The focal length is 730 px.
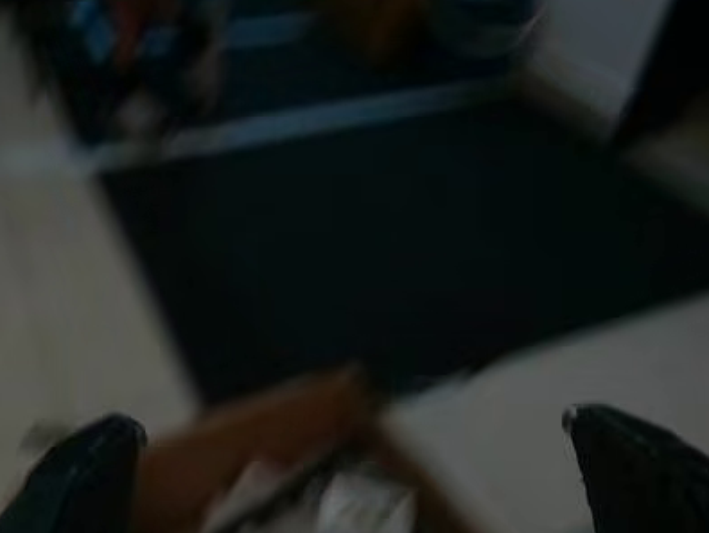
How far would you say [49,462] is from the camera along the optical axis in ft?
0.291

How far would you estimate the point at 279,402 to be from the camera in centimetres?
89.1

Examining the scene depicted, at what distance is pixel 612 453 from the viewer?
105 mm

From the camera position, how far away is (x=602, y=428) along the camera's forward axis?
111 mm

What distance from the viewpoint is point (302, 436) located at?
0.944 m

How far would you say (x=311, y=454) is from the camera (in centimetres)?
96.7

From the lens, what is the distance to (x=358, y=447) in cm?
94.4

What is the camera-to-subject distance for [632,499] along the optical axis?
0.095 meters

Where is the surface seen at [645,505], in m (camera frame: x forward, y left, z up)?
(0.091, -0.035, -0.029)

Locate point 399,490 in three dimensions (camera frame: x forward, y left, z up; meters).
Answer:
(0.903, -0.055, -0.279)

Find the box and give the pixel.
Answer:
[237,426]
